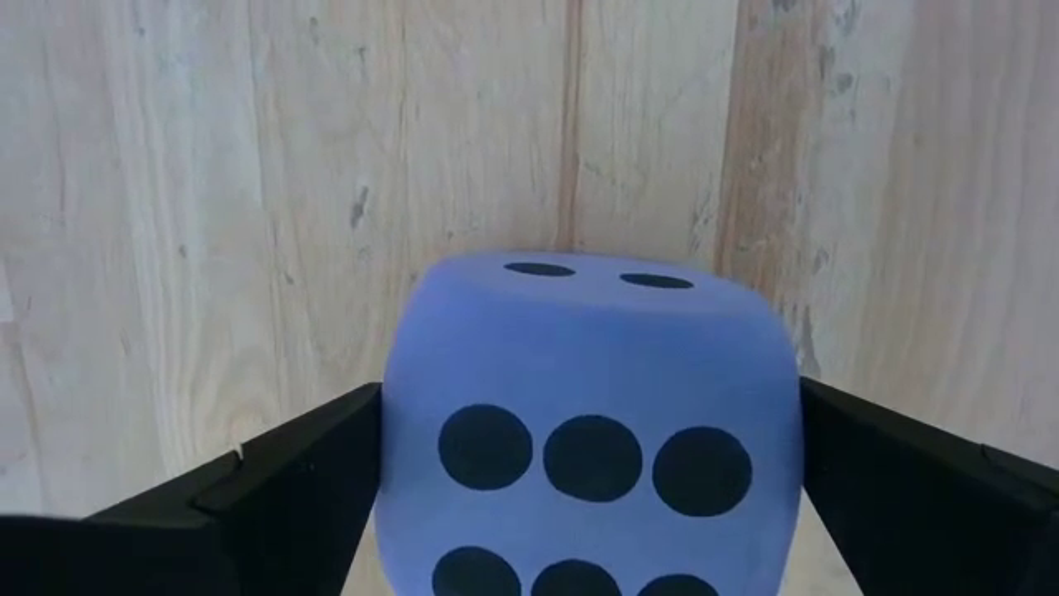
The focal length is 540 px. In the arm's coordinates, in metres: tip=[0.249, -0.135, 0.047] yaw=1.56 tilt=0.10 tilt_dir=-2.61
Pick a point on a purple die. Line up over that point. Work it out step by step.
Purple die: at (589, 432)
Spot straight below the gripper: (583, 396)
Offset right in the picture ≈ 0.000 m
Offset up in the picture ≈ 0.002 m
Picture right, in the arm's axes = (cos(yaw), sin(yaw)) = (cos(1.56), sin(1.56)) = (0.011, 1.000)
Picture up, in the arm's axes = (-sin(yaw), cos(yaw)) = (-1.000, 0.011)
Move = offset right * picture right + offset up * picture up = 0.000 * (0.011, 1.000) + 0.002 * (-1.000, 0.011) = (-0.002, 0.000) m
Target = tip + move = (0.249, -0.135) + (-0.002, 0.000) = (0.247, -0.135) m
Length of the move = sqrt((-0.002)^2 + 0.000^2) = 0.002 m
Lined up to begin with (within 0.02 m)? 0.002 < 0.02, so yes
